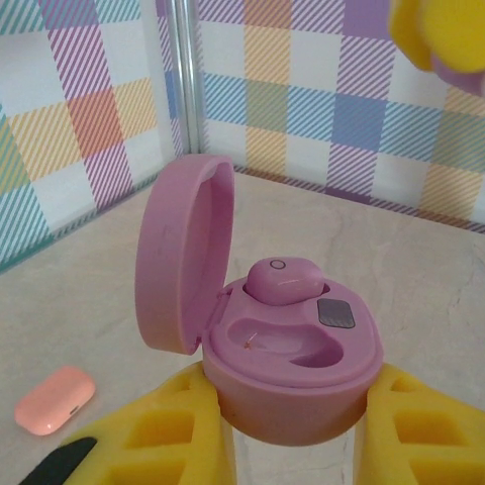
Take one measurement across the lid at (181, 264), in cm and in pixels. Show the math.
Actual size ≈ 3.9 cm
Edge pixels: (169, 350), (197, 155)
Size in the image = √((197 - 169)² + (350 - 155)²) = 197 px
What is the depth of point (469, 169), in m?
0.641
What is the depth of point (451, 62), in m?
0.072
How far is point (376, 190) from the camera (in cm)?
72.9
